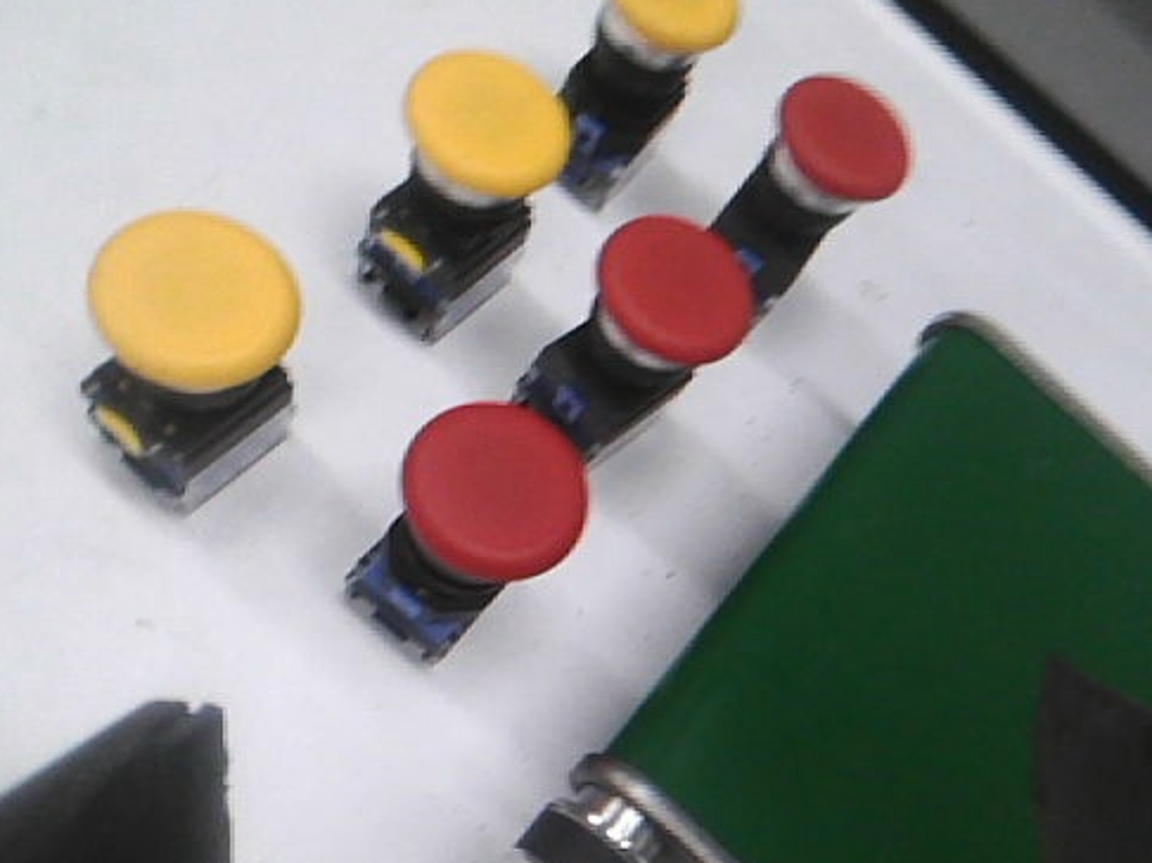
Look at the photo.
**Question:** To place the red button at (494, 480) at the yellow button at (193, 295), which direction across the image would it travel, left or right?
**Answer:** left

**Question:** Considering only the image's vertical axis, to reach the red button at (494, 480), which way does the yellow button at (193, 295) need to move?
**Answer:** down

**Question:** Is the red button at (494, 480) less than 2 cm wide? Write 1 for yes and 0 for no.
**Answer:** 0

